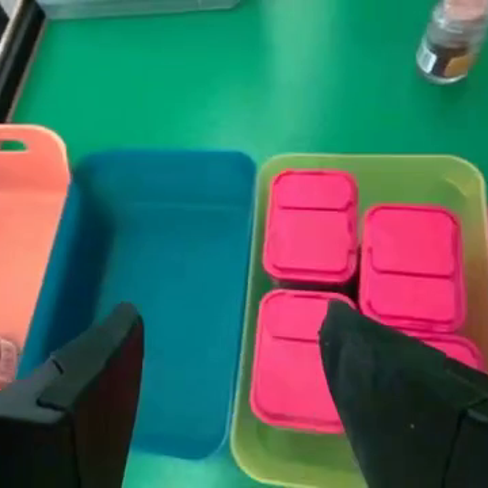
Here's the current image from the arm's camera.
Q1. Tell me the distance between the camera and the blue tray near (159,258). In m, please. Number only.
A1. 0.34

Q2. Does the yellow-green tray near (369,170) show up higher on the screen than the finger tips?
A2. yes

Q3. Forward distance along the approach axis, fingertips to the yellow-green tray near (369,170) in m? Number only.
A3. 0.17

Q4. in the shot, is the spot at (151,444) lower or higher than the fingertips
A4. lower

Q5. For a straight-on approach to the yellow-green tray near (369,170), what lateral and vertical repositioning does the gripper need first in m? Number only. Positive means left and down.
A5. [-0.10, -0.01]

